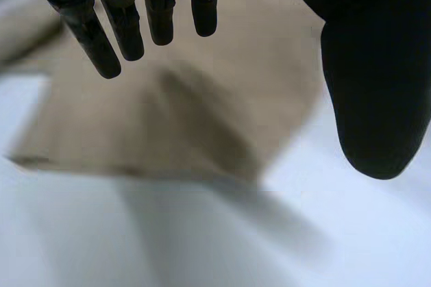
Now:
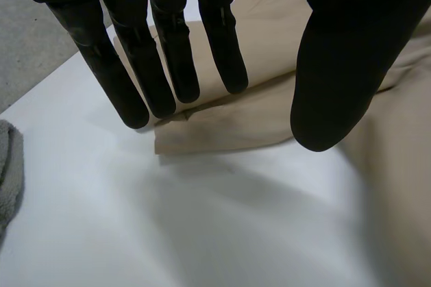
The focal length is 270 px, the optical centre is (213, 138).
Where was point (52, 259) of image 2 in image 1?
out of view
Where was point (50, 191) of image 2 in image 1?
out of view
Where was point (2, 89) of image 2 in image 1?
out of view
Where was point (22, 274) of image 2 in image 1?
out of view
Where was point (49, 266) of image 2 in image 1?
out of view
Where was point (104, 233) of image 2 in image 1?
[19, 137]
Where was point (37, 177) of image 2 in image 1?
out of view
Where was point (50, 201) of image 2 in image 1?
out of view
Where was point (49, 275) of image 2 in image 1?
out of view
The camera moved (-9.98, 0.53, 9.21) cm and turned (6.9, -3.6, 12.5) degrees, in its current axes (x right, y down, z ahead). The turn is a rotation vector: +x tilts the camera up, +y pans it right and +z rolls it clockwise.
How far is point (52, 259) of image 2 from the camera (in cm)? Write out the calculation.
In image 1: out of view, so can't triangulate
Estimated depth ≈ 20.2 cm
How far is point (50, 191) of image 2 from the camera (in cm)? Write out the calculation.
In image 1: out of view, so can't triangulate
Estimated depth ≈ 25.6 cm
